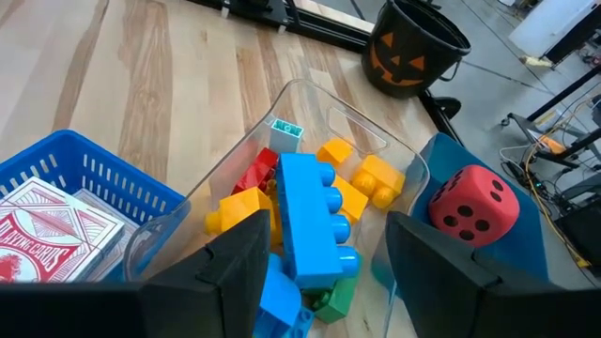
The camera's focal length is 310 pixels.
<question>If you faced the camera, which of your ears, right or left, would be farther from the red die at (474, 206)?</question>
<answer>right</answer>
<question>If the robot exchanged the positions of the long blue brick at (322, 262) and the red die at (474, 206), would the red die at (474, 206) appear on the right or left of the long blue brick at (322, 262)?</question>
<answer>left</answer>
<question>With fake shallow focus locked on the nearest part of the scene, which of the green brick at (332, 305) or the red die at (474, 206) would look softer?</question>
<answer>the red die</answer>
